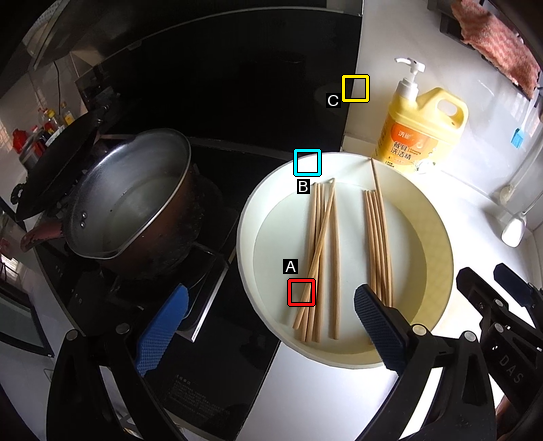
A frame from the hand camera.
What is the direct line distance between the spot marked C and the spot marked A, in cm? My estimate is 36.7 centimetres.
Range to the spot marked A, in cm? Somewhere near 24.6 centimetres.
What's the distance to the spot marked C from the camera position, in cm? The spot marked C sits about 30.5 centimetres away.
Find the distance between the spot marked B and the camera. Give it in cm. It's 29.4 centimetres away.
